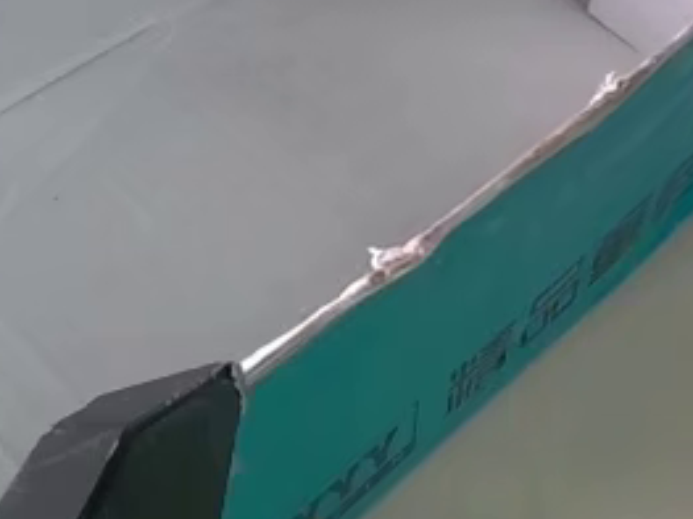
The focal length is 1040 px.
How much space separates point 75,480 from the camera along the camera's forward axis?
2.94 inches

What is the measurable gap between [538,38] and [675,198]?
7.7cm

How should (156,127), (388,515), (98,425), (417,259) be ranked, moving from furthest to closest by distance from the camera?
(156,127)
(388,515)
(417,259)
(98,425)

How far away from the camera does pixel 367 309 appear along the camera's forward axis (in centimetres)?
13.7

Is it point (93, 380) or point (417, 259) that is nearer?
point (417, 259)

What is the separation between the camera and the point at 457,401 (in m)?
0.20

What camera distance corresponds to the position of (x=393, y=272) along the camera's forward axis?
0.14 meters

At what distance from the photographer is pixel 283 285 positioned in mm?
240

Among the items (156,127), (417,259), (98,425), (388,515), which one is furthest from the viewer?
(156,127)

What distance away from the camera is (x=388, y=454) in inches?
7.50

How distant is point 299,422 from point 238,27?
0.515 feet

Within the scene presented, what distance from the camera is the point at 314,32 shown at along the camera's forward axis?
10.98 inches

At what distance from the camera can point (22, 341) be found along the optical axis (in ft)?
0.77

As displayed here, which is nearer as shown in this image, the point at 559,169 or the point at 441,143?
the point at 559,169

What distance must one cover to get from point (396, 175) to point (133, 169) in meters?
0.06

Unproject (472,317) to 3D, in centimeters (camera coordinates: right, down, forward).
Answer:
(2.1, 1.0, 17.0)

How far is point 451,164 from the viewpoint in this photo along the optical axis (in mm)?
256

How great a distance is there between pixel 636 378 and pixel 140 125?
13.3cm

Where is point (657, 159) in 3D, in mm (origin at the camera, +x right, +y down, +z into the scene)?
(56, -18, 184)

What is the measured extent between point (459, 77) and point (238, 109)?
0.06 metres

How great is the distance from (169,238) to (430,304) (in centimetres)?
10.8

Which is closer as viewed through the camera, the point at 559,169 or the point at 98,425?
the point at 98,425

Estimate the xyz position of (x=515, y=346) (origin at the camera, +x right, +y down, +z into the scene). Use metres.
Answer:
(0.034, 0.017, 0.205)
